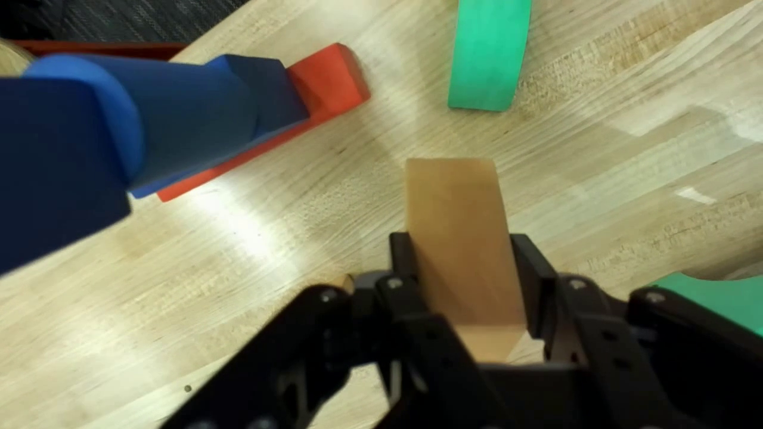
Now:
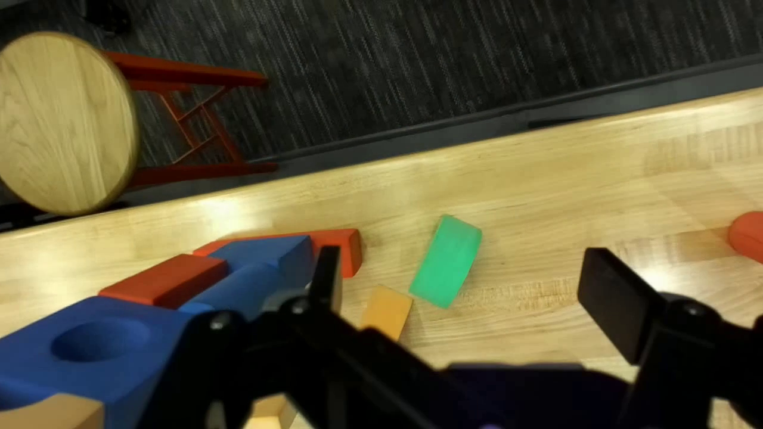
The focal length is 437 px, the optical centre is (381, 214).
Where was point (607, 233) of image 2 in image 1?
out of view
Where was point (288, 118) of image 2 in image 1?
hidden
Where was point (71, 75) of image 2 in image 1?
out of view
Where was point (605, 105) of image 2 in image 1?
out of view
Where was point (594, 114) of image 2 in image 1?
out of view
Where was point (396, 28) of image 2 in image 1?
out of view
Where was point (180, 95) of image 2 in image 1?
hidden
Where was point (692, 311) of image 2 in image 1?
on the gripper
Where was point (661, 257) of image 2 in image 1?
out of view
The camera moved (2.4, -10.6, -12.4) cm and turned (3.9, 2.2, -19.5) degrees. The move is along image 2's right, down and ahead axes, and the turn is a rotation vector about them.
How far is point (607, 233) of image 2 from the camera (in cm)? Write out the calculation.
Same point in image 1: out of view, so can't triangulate
Depth by eye ~ 37.8 cm
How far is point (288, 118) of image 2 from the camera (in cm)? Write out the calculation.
Same point in image 1: hidden, so can't triangulate
Depth by eye ~ 139.2 cm
